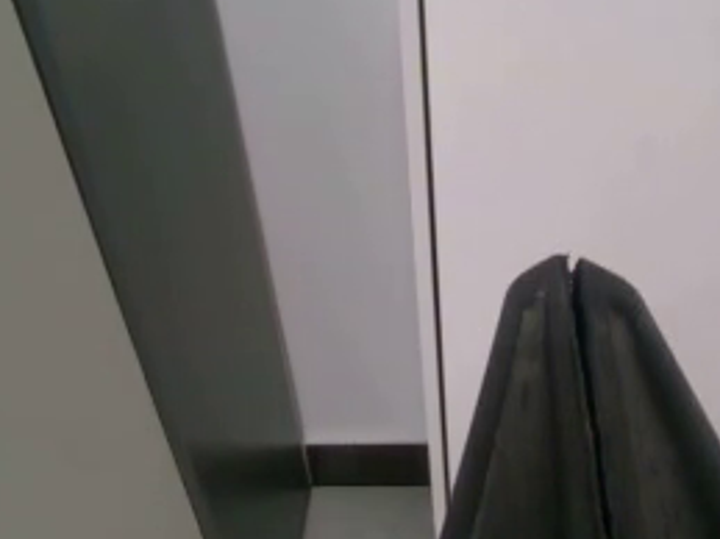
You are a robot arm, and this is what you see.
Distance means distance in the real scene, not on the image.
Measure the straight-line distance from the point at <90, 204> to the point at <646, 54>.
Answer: 32.3 centimetres.
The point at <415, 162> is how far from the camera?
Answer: 49.3 centimetres.
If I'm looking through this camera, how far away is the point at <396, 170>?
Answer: 82.1 centimetres.
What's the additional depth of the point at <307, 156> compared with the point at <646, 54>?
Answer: 38.7 centimetres.
